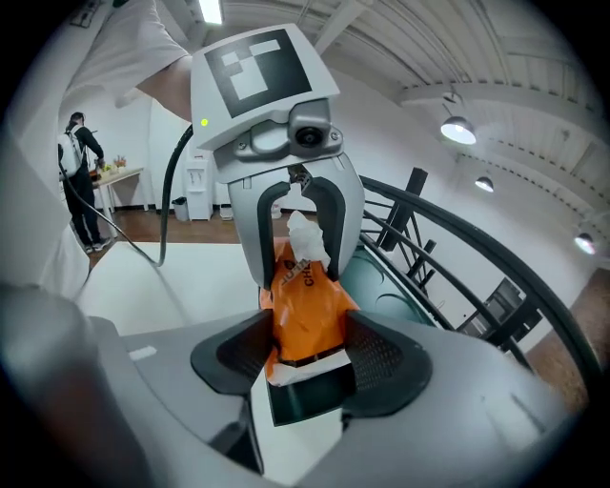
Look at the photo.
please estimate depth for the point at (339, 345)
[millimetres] ~104mm
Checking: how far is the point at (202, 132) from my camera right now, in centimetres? ~7.2cm
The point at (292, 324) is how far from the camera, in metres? ~0.105m
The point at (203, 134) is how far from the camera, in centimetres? ~7.2cm
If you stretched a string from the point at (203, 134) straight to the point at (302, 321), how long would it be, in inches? ~6.2in
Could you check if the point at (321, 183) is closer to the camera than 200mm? Yes
